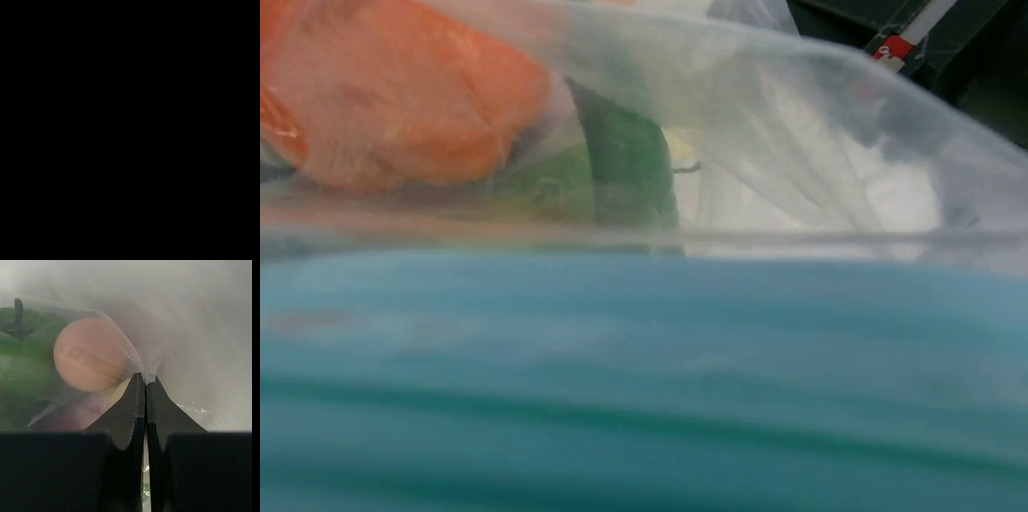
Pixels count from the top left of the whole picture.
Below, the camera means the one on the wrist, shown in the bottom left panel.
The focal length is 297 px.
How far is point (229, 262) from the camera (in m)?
0.184
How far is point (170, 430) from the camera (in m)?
0.080
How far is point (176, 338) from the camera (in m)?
0.203
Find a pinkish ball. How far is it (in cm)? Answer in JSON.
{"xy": [90, 353], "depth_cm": 17.6}
